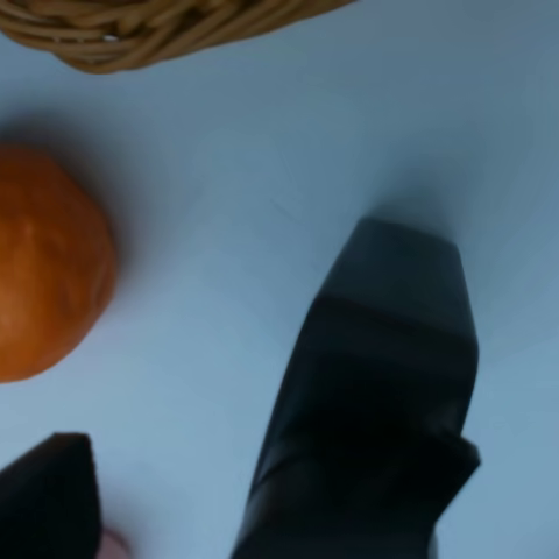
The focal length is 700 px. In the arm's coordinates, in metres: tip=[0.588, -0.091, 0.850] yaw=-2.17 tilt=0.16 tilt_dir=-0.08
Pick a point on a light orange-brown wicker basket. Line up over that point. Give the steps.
Light orange-brown wicker basket: pixel (97, 35)
Going straight down, the gripper lands at: (370, 464)
Offset right in the picture ≈ -0.071 m
Offset up in the picture ≈ 0.075 m
Picture right, in the arm's axes = (cos(yaw), sin(yaw)) = (cos(-2.17), sin(-2.17)) = (-0.564, -0.826)
Picture up, in the arm's axes = (-sin(yaw), cos(yaw)) = (0.826, -0.564)
Move = offset right × picture right + offset up × picture up = -0.071 × (-0.564, -0.826) + 0.075 × (0.826, -0.564) = (0.102, 0.016) m
Goal = tip + move = (0.588, -0.091) + (0.102, 0.016) = (0.690, -0.075) m
Length of the move = √(0.102² + 0.016²) = 0.103 m
Lined up before the move (within 0.02 m)? 0.103 ≥ 0.02, so no
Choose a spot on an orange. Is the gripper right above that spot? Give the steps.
Orange: pixel (43, 247)
Going straight down, the gripper lands at: (370, 464)
Offset right in the picture ≈ -0.090 m
Offset up in the picture ≈ 0.022 m
Picture right, in the arm's axes = (cos(yaw), sin(yaw)) = (cos(-2.17), sin(-2.17)) = (-0.564, -0.826)
Picture up, in the arm's axes = (-sin(yaw), cos(yaw)) = (0.826, -0.564)
Move = offset right × picture right + offset up × picture up = -0.090 × (-0.564, -0.826) + 0.022 × (0.826, -0.564) = (0.069, 0.062) m
Goal = tip + move = (0.588, -0.091) + (0.069, 0.062) = (0.657, -0.029) m
Length of the move = √(0.069² + 0.062²) = 0.093 m
Lined up (within 0.02 m)? 0.093 ≥ 0.02, so no
